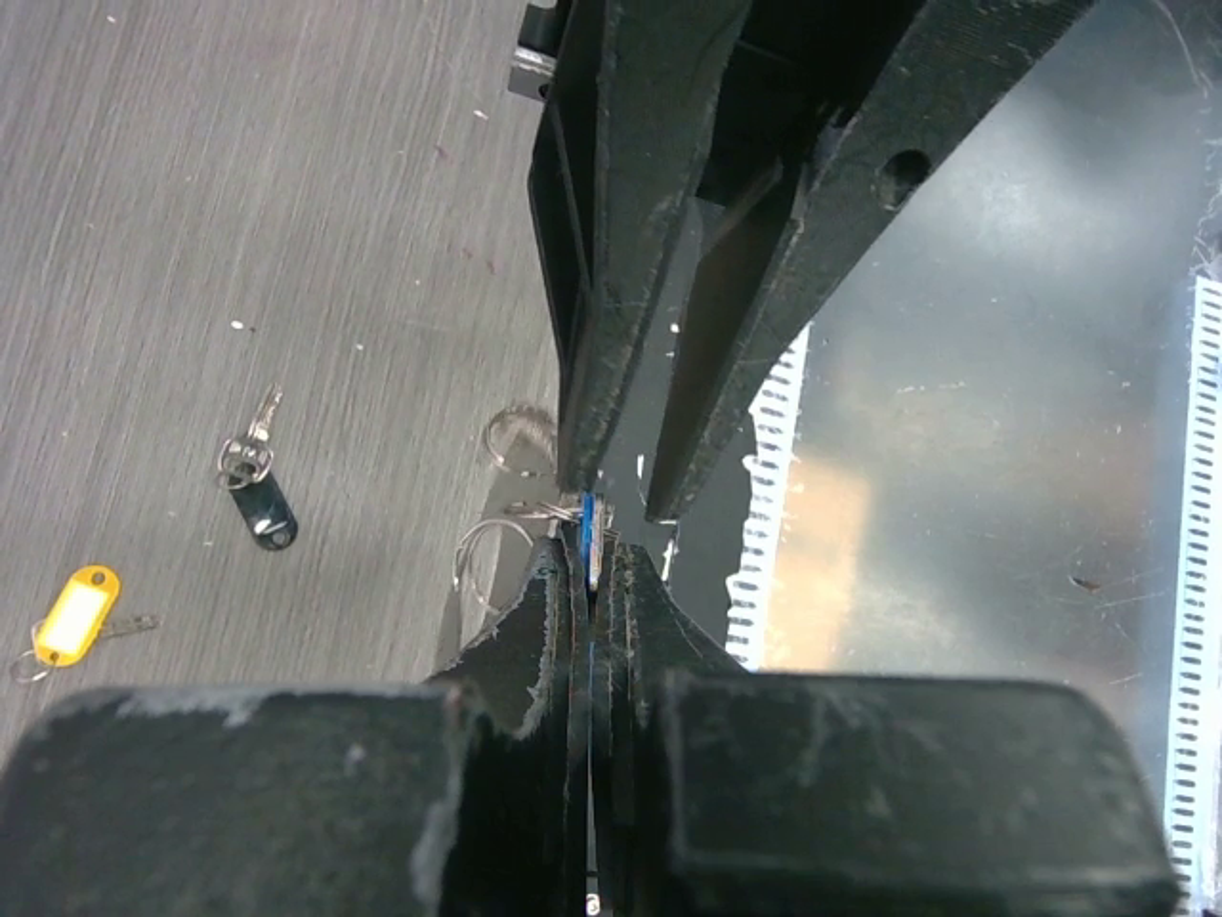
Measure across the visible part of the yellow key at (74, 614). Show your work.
Real size ≈ 2.2 cm
Endpoints: (56, 603), (98, 630)
Size in pixels = √((98 - 56)² + (630 - 603)²) = 50 px
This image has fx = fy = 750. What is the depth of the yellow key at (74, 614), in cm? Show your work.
Distance = focal length · real size / size in pixels = 750 · 2.2 / 50 = 33.0 cm
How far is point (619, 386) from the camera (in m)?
0.140
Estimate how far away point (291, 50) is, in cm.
41.2
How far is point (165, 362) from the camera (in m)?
0.378
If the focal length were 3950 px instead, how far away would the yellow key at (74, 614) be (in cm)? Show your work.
Distance = focal length · real size / size in pixels = 3950 · 2.2 / 50 = 173.8 cm
